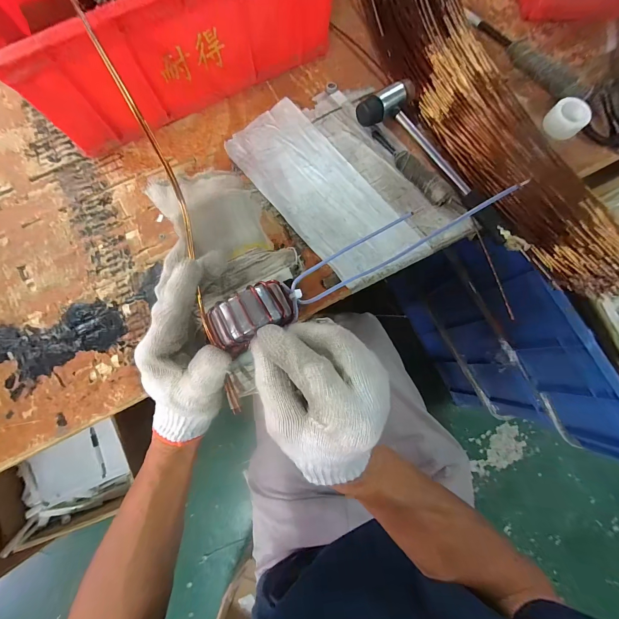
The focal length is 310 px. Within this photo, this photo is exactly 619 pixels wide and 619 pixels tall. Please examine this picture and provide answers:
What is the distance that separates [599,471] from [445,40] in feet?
4.81

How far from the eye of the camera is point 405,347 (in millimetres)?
1270

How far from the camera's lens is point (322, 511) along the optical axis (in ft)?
1.46

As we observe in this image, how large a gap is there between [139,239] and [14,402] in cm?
24.0

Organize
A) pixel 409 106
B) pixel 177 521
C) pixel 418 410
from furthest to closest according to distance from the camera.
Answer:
1. pixel 418 410
2. pixel 409 106
3. pixel 177 521

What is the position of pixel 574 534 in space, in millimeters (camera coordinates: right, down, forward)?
(992, 844, 1154)

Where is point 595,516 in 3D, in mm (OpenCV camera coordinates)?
(1046, 757, 1125)

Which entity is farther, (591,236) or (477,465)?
(477,465)

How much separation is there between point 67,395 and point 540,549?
1.48 metres

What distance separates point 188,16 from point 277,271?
312mm

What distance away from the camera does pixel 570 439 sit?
63.2cm

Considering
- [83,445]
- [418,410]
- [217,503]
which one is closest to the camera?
[418,410]

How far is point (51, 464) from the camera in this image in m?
0.81

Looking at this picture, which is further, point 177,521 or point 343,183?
point 343,183

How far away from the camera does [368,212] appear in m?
0.41

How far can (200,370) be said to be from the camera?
220 mm

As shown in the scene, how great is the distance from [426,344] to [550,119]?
31.99 inches

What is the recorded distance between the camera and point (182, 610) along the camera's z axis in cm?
101.2

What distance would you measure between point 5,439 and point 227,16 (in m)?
0.56

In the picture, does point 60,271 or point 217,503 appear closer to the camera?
point 60,271

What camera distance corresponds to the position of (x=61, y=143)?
1.427 feet

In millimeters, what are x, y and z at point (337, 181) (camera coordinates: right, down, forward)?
(38, -173, 418)

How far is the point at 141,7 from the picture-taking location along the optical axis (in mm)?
303
